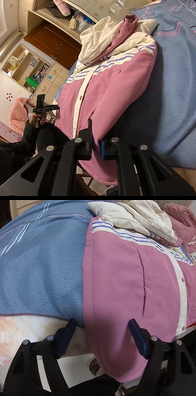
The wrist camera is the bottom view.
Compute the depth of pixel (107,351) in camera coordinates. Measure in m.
approximately 0.102 metres

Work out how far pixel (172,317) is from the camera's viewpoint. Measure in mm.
approximately 149 millimetres

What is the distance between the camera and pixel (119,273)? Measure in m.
approximately 0.117 metres

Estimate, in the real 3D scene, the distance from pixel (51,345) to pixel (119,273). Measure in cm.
approximately 11.3 centimetres

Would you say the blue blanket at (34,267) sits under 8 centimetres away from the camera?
no

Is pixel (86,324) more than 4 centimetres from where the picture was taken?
yes

